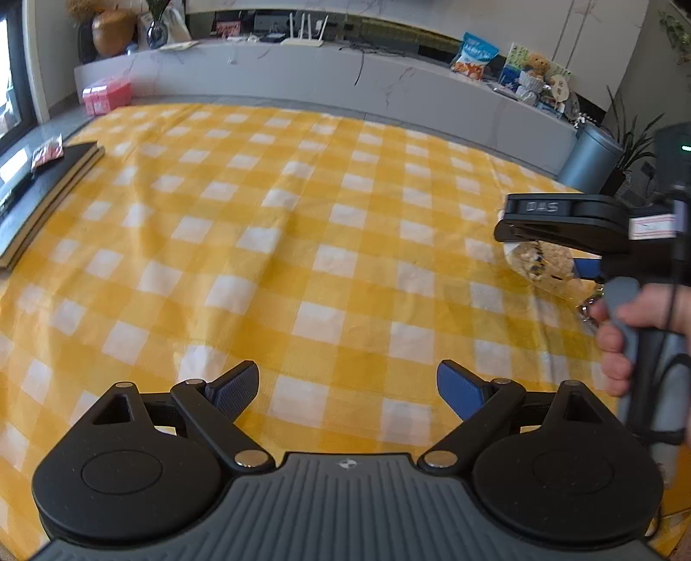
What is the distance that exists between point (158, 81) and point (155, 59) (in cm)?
14.9

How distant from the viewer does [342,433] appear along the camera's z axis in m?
0.169

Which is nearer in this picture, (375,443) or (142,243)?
(375,443)

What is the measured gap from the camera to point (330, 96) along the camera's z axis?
1382 millimetres

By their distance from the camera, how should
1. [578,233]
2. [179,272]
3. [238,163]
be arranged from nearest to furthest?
[578,233]
[179,272]
[238,163]

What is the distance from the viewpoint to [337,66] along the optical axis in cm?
125.9

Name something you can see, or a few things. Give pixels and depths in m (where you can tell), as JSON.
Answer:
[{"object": "small red packet", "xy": [47, 151]}, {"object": "bag", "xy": [539, 263], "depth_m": 0.215}]

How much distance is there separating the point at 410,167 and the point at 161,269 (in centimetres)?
28.3

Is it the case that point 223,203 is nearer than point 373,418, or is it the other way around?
point 373,418

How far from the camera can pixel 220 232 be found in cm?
24.7

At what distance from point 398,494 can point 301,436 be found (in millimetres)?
128

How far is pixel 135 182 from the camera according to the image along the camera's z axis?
0.275 metres

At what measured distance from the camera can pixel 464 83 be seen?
3.985ft

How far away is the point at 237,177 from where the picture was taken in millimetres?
297

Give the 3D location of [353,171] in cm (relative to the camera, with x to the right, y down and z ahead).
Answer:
(0.6, -12.2, 32.7)

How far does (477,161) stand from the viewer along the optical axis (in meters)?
0.399

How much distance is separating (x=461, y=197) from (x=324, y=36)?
157.6 cm

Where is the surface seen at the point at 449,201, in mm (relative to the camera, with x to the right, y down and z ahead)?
(108, -91, 322)
